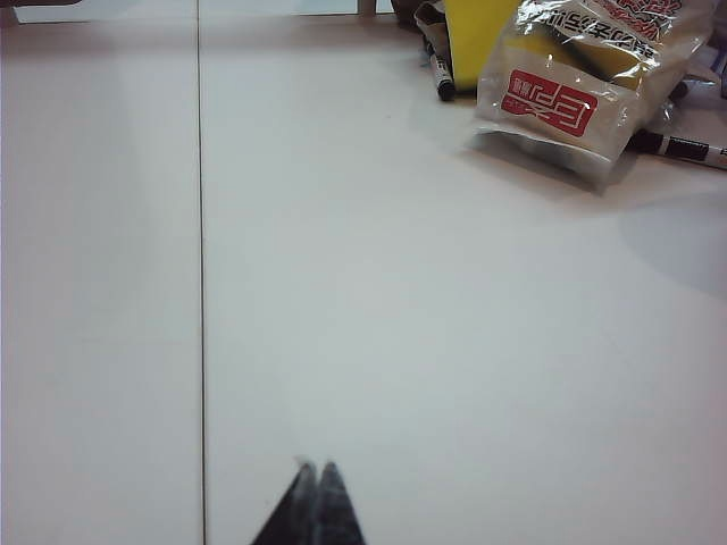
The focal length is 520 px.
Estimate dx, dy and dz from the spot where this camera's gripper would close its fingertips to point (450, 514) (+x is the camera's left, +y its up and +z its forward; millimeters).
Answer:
(-39, -55, 100)

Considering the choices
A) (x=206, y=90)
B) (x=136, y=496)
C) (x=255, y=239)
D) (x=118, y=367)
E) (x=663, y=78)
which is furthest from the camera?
(x=206, y=90)

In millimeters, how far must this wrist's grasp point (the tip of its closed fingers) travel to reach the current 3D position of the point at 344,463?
120

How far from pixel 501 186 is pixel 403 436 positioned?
218 mm

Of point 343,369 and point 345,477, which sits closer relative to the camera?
point 345,477

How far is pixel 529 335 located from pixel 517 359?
1.9 centimetres

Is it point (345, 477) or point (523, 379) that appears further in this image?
point (523, 379)

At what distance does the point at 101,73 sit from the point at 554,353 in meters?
0.46

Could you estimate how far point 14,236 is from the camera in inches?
11.86

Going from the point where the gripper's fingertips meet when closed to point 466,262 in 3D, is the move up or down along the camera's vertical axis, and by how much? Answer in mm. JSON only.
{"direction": "up", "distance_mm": 42}

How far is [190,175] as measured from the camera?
1.185 feet

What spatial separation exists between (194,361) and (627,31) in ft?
1.17

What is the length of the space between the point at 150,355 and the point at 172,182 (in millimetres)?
153

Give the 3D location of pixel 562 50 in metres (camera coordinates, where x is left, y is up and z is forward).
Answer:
(-0.134, 0.154, 0.362)

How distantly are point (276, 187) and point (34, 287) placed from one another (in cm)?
15.5

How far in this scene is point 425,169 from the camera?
0.39 m

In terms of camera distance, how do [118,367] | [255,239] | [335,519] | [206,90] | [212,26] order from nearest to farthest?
[335,519]
[118,367]
[255,239]
[206,90]
[212,26]

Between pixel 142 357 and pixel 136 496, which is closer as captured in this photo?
pixel 136 496

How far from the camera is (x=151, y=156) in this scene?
0.38 metres

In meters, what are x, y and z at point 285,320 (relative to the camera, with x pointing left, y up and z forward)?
(0.043, -0.026, 0.265)

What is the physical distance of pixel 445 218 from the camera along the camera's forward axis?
1.116 ft

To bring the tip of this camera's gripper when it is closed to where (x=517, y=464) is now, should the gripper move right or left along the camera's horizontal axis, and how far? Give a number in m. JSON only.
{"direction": "right", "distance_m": 0.069}

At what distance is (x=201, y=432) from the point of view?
215 millimetres

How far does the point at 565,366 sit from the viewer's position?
0.830 ft

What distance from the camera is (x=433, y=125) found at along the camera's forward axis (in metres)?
0.44

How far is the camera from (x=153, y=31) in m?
0.57

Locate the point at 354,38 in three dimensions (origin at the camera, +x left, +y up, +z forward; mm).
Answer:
(17, 267, 595)
